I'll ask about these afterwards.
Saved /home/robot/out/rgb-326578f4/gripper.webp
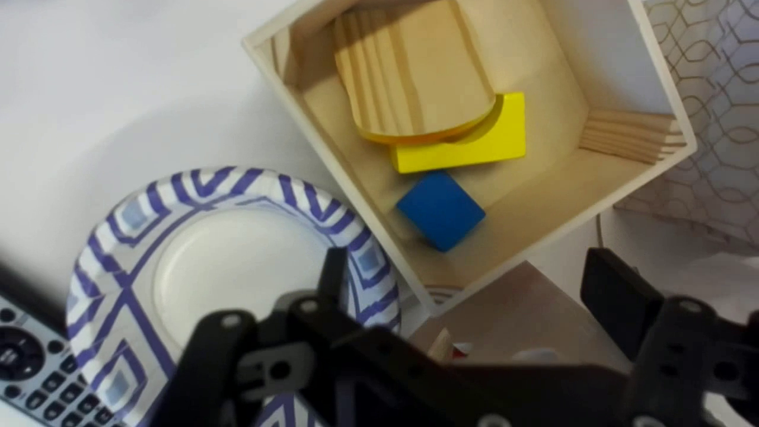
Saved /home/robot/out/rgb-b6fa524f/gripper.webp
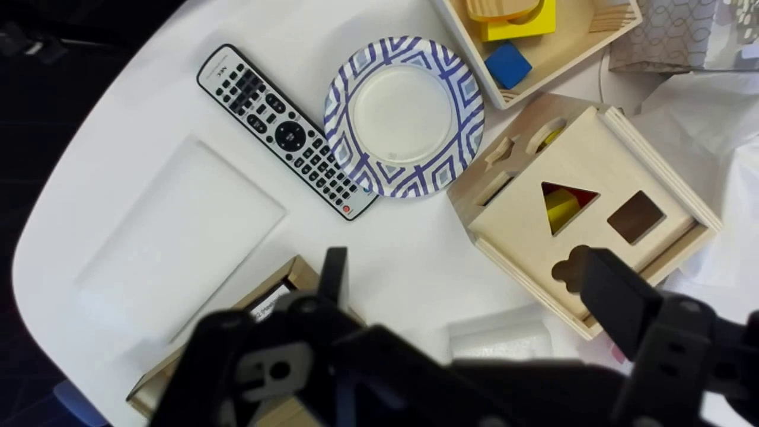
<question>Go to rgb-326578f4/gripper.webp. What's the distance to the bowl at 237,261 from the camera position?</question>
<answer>8.7in</answer>
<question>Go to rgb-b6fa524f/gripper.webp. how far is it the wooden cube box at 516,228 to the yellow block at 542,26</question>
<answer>7.4in</answer>
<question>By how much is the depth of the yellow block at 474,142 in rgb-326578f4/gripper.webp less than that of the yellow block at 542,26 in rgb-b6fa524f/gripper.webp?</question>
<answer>7.4in</answer>
